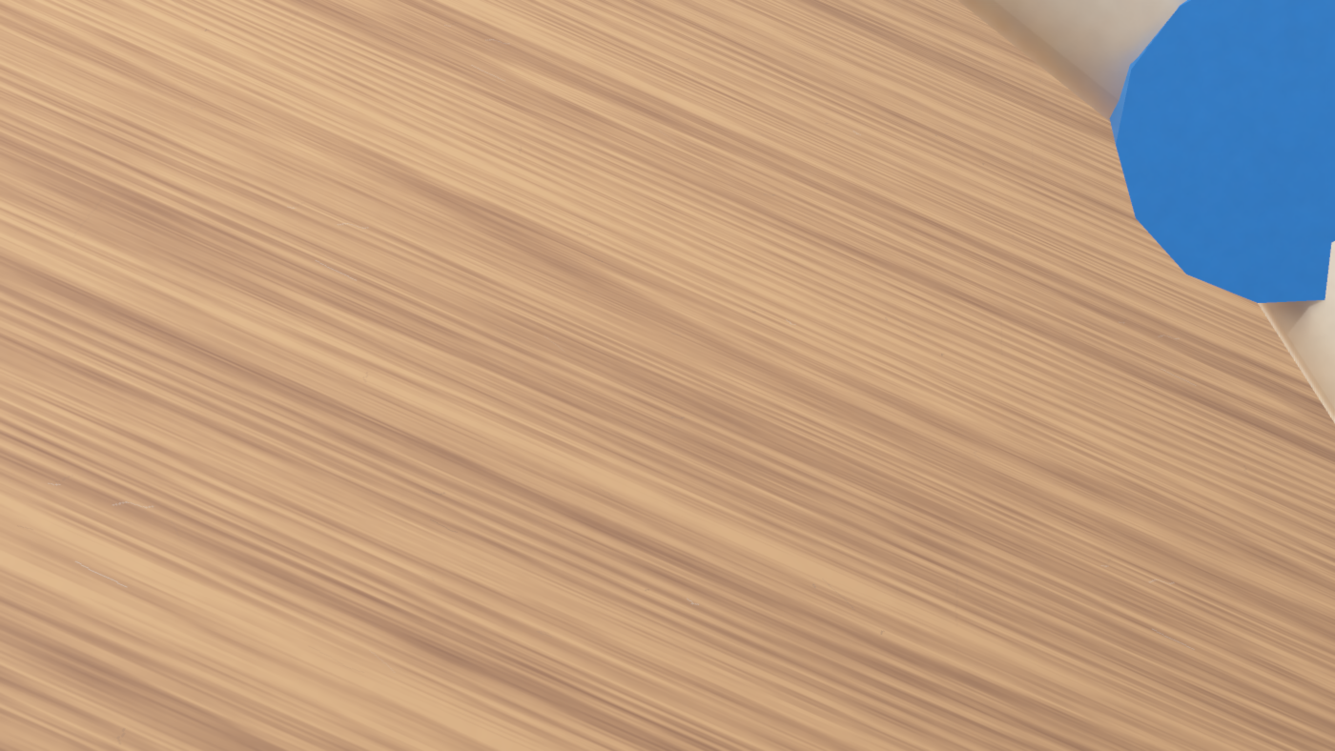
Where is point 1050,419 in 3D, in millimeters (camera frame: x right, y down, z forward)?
(154, 18, 1649)

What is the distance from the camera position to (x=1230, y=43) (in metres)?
0.73

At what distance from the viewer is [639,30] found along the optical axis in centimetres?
195.0

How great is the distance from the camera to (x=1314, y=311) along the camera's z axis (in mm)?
752

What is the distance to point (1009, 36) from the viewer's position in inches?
29.44

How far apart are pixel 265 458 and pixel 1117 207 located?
0.81m

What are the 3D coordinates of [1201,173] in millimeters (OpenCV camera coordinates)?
(97, -37, 743)

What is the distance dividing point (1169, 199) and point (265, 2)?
103.8 cm

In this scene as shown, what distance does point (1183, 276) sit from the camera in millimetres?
1940

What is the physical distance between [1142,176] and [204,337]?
0.66m

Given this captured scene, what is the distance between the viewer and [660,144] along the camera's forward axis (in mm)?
1786

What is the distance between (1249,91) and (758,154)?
1100 millimetres

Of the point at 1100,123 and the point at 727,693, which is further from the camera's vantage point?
the point at 1100,123

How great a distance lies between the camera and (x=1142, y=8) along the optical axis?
28.86 inches

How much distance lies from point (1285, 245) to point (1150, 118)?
0.114 ft

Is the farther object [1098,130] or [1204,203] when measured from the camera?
[1098,130]

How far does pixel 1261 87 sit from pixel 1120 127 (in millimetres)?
26

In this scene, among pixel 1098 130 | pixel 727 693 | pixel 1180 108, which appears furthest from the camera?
pixel 1098 130

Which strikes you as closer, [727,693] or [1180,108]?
[1180,108]

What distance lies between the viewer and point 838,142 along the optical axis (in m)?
1.91

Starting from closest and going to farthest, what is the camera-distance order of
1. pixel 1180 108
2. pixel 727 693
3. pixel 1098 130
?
pixel 1180 108
pixel 727 693
pixel 1098 130

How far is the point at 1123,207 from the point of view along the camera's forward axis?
6.615 ft

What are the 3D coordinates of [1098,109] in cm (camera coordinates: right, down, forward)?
(8.0, -4.9, 75.8)
